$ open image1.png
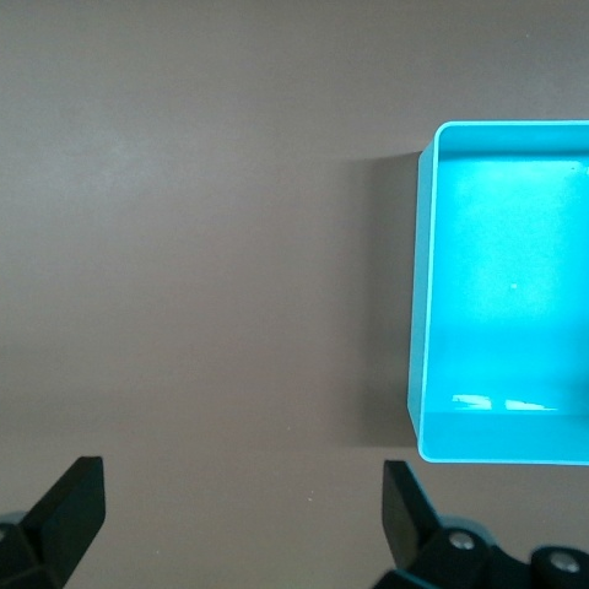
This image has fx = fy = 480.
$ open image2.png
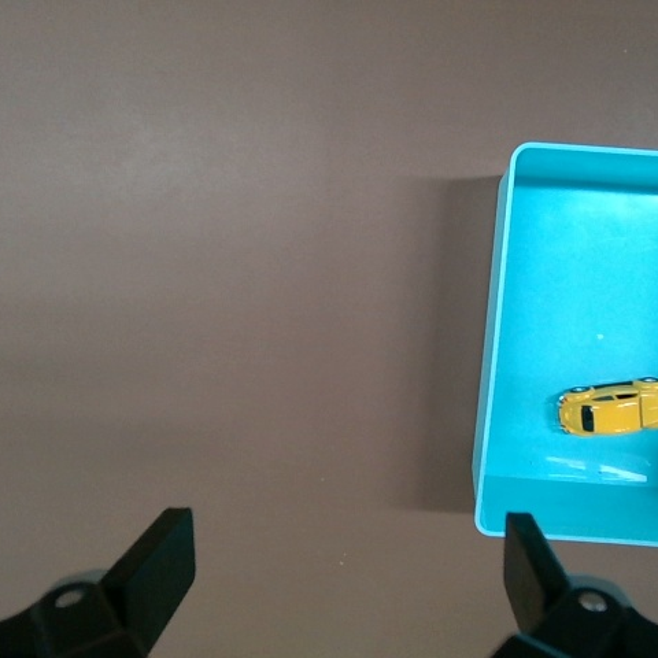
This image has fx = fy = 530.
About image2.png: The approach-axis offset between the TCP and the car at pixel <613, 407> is 12.6 inches.
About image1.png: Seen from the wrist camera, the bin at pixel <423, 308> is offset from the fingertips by 6.2 inches to the right.
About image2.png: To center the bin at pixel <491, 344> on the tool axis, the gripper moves 3.9 inches to the right and 0.6 inches up.
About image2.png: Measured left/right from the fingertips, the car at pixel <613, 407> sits 8.8 inches to the right.
